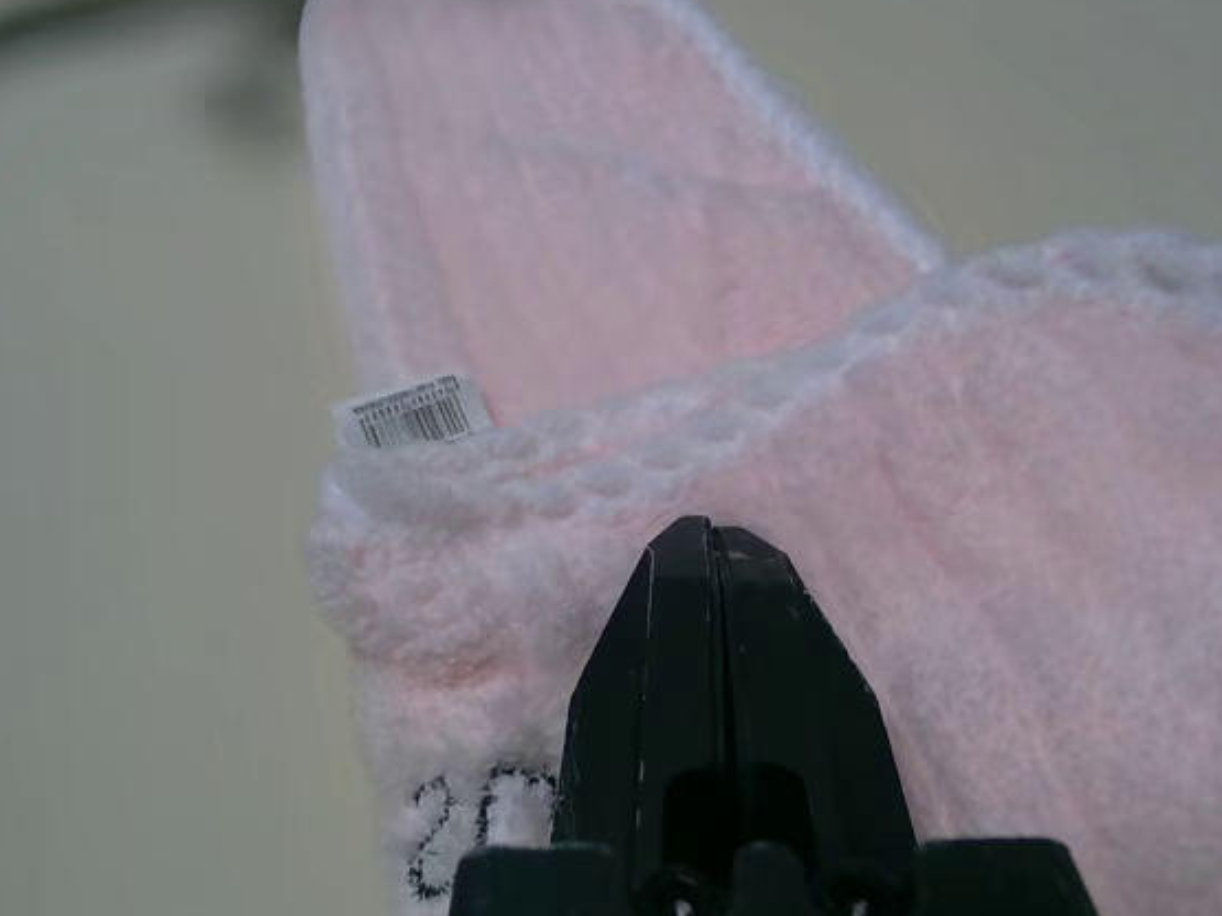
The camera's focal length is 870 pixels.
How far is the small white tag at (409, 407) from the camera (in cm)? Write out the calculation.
Physical size ≈ 1.2 cm
Opposite edges: (405, 384), (416, 441)
Size in pixels = √((416 - 405)² + (441 - 384)²) = 58 px
Distance = focal length · physical size / size in pixels = 870 · 1.2 / 58 = 18.0 cm
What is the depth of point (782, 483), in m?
0.163
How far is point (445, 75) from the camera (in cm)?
26.2
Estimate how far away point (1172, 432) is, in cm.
15.3
